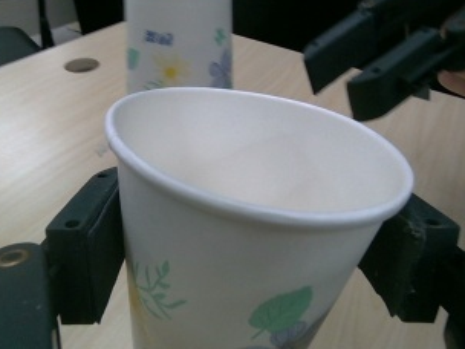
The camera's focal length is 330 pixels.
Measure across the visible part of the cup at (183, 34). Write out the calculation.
Real size ≈ 5.3 cm
Edges: (127, 37), (229, 33)
Size in pixels = √((229 - 127)² + (37 - 33)²) = 102 px
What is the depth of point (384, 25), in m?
0.176
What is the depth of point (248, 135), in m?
0.099
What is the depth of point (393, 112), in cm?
42.2
